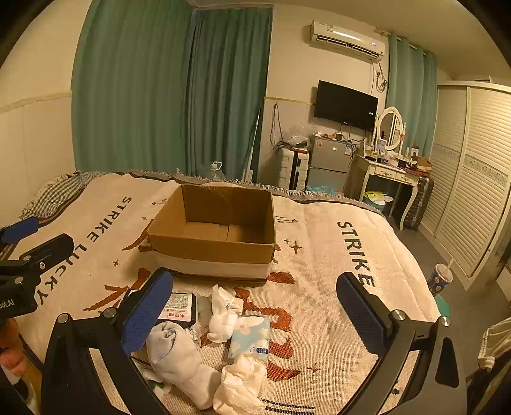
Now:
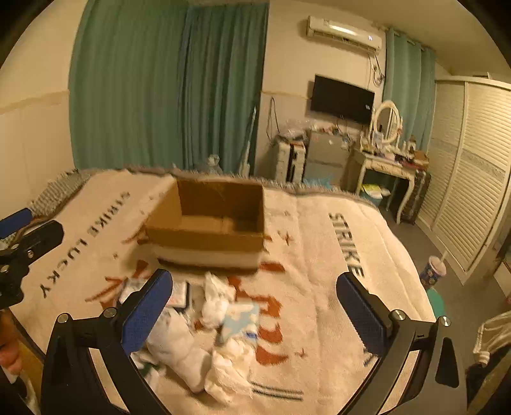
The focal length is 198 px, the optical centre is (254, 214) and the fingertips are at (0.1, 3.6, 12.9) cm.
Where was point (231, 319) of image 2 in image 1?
[240, 333]
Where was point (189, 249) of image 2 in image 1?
[194, 258]
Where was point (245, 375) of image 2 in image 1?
[256, 393]
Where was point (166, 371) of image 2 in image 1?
[171, 389]
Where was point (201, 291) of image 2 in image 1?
[208, 303]
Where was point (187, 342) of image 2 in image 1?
[194, 360]
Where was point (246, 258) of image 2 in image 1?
[253, 267]
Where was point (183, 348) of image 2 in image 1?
[189, 366]
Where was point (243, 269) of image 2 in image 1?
[251, 280]
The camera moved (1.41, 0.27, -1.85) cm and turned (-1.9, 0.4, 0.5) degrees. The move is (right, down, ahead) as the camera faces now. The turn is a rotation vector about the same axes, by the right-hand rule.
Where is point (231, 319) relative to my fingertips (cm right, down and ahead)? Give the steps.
In image 1: (240, 333)
Lens distortion: too large to triangulate
Depth by eye ≈ 26.3 cm
Right of the camera ≈ -3.5 cm
Down from the camera ≈ 15.6 cm
From the fingertips = (right, down, depth) - fingertips = (-3.5, 15.6, 26.3) - (0.1, 3.6, 12.9) = (-3.6, 12.0, 13.4) cm
Between the fingers? no
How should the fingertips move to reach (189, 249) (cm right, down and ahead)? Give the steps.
In image 1: (194, 258)
Lens distortion: small
Without the rotation = (194, 258) rotated by (1.9, -0.4, -0.5) degrees = (193, 252)
Parallax in x = 193 - 189 = 4 px, too small to triangulate
Depth by eye ≈ 33.7 cm
Right of the camera ≈ -11.7 cm
Down from the camera ≈ 6.2 cm
From the fingertips = (right, down, depth) - fingertips = (-11.7, 6.2, 33.7) - (0.1, 3.6, 12.9) = (-11.8, 2.6, 20.8) cm
Between the fingers? no
